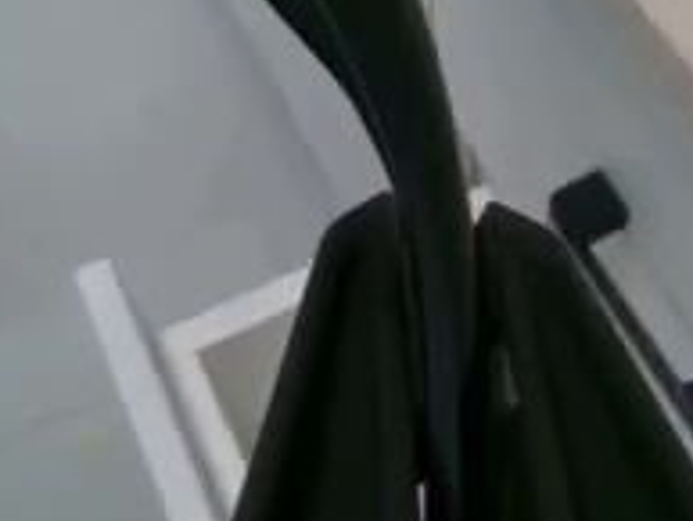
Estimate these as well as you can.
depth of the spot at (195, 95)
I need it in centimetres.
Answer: 121.1 cm
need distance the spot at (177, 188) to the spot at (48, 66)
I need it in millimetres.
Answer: 236 mm
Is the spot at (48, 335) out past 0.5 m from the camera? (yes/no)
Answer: Yes
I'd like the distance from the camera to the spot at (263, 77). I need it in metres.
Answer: 1.207 m
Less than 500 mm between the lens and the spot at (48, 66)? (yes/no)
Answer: No
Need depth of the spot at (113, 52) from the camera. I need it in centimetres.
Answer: 126.3 cm
